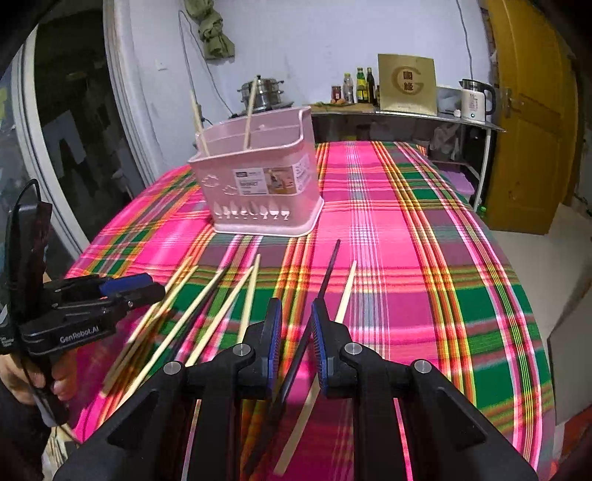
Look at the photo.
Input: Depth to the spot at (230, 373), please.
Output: Roughly 6.5 cm from the viewpoint.
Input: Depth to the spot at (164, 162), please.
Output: Roughly 108.5 cm from the viewpoint.
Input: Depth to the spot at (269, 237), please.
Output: Roughly 28.2 cm from the viewpoint.
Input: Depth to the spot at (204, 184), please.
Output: Roughly 26.8 cm from the viewpoint.
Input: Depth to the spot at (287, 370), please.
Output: Roughly 15.2 cm from the viewpoint.
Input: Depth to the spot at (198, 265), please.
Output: Roughly 26.3 cm from the viewpoint.
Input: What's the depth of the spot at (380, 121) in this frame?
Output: 122.2 cm from the camera.
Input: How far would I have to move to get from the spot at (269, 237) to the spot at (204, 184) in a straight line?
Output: Roughly 10.9 cm in a straight line.
